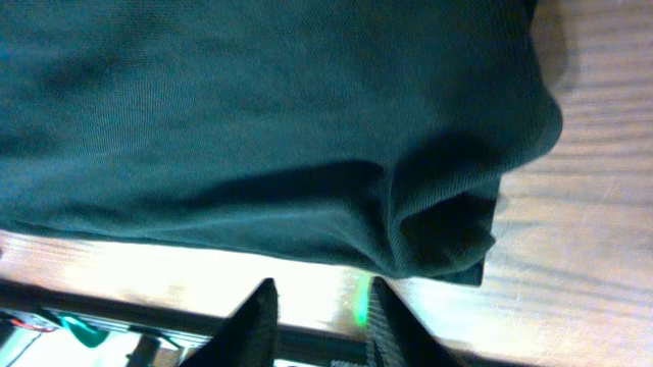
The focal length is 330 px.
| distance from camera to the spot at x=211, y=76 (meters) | 0.120 |
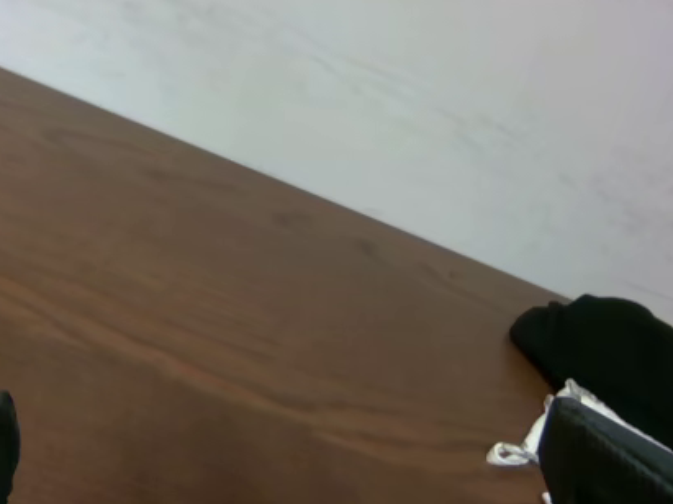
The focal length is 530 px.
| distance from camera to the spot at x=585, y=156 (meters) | 0.599 |
